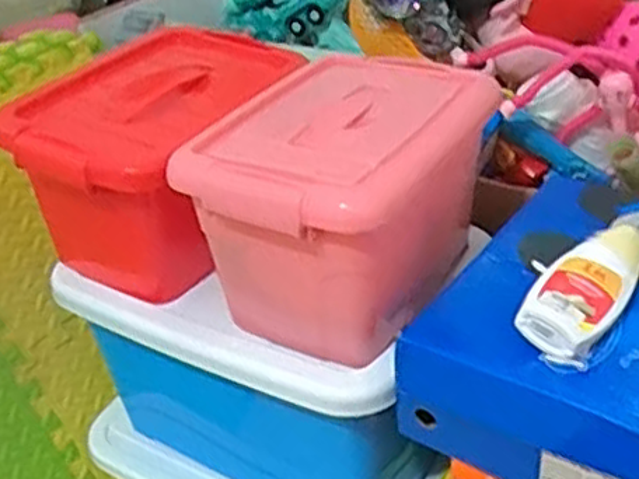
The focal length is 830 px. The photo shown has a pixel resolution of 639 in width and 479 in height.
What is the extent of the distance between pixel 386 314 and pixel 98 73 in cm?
37.3

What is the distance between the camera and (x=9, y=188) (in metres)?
0.946

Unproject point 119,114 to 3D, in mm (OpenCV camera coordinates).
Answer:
(-179, -112, 743)

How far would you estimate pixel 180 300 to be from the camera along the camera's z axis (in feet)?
2.570

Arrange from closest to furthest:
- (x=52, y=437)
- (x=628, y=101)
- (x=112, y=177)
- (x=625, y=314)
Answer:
(x=625, y=314), (x=112, y=177), (x=628, y=101), (x=52, y=437)

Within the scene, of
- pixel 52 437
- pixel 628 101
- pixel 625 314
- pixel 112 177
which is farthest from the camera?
pixel 52 437

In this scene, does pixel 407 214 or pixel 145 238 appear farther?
pixel 145 238

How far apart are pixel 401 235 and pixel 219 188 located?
14.0 centimetres

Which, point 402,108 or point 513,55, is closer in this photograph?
point 402,108

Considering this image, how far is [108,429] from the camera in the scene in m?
0.955

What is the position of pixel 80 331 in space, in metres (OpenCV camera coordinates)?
(-0.293, 0.113, 1.019)

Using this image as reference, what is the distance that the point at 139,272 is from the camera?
77.3cm

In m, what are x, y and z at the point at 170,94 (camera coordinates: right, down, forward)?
(-0.140, -0.136, 0.782)

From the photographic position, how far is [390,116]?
2.193 ft

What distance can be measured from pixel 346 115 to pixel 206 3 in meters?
0.625

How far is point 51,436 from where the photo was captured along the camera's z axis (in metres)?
0.993

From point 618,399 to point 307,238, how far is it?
0.235m

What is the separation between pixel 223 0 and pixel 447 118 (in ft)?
2.288

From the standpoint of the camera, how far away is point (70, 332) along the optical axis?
3.305 feet

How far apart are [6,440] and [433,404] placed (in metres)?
0.562

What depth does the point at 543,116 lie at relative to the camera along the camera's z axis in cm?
92.7

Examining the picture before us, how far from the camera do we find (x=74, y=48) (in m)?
1.028

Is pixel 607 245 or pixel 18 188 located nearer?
pixel 607 245
